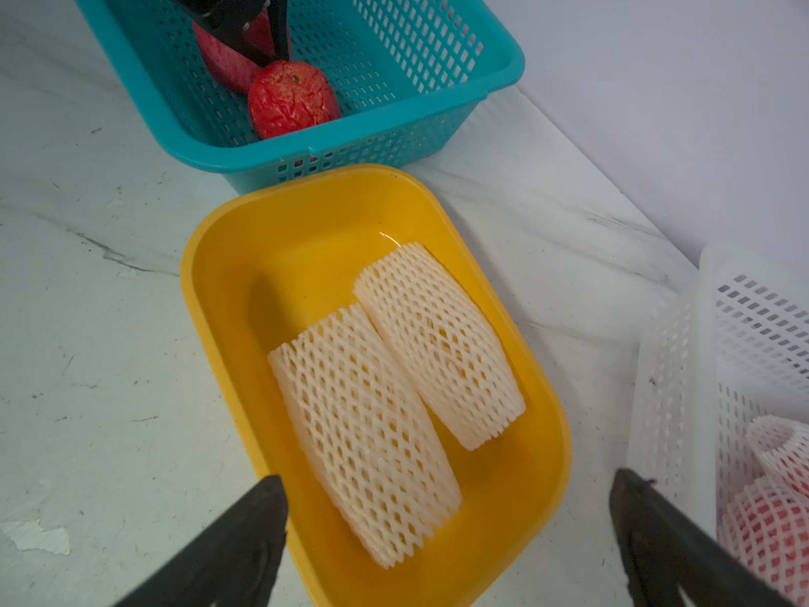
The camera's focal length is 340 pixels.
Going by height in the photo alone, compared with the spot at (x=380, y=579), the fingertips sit higher.
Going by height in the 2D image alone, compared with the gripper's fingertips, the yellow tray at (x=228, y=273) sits higher.
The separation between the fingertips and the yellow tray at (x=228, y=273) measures 0.202 m.
